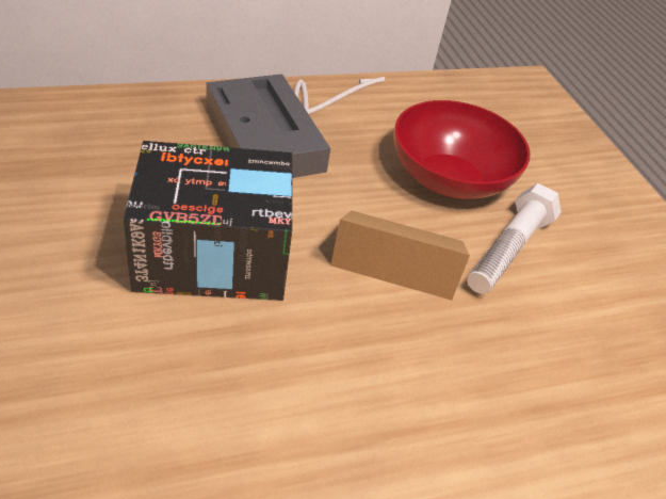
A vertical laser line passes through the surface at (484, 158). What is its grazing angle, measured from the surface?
Roughly 54°
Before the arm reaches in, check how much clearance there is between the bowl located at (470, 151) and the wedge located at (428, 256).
Roughly 34 mm
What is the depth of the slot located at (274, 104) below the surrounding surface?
Roughly 10 mm
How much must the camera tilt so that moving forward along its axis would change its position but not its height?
Roughly 45°
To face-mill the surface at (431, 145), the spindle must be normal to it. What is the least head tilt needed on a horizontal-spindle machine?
Roughly 56°
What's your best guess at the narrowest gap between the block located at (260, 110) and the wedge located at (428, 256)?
Roughly 50 mm
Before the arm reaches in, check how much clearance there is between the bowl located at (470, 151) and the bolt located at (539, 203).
Roughly 11 mm
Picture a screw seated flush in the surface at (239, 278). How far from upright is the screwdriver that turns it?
Roughly 90°
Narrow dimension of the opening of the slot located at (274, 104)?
Roughly 16 mm
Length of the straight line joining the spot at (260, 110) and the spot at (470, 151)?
Roughly 193 mm
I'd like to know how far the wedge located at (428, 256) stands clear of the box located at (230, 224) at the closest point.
Roughly 35 mm
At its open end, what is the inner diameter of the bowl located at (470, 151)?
Roughly 111 mm
